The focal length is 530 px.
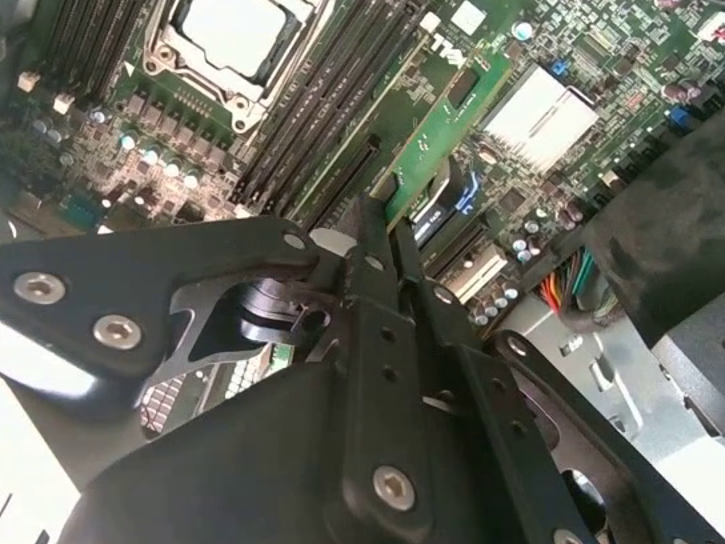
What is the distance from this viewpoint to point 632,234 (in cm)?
26.0

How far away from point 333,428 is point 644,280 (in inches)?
8.26

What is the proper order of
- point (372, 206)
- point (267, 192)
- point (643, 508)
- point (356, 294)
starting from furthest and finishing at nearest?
point (267, 192), point (372, 206), point (356, 294), point (643, 508)

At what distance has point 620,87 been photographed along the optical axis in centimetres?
27.6

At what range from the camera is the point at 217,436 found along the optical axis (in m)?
0.07

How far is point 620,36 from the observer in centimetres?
26.2

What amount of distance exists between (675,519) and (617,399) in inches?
6.86

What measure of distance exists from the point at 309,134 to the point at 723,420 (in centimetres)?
23.0

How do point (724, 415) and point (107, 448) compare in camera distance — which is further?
point (724, 415)

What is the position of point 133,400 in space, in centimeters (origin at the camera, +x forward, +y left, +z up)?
(7.3, 3.2, -1.8)

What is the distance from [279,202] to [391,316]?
228 millimetres

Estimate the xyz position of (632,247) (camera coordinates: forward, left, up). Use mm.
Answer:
(255, -128, 12)

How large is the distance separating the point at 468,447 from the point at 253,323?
51 millimetres

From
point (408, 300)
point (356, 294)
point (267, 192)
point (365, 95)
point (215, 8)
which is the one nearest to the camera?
point (356, 294)

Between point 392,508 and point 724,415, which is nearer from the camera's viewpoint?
point 392,508

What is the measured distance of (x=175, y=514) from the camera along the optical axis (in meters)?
0.06

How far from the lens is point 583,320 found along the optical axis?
0.910 feet

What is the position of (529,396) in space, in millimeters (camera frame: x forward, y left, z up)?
(117, -36, -27)

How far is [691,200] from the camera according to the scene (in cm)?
24.0

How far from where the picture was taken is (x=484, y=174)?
306 mm

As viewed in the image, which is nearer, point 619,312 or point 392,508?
point 392,508

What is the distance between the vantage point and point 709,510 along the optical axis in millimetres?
230

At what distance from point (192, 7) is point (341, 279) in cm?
20.1
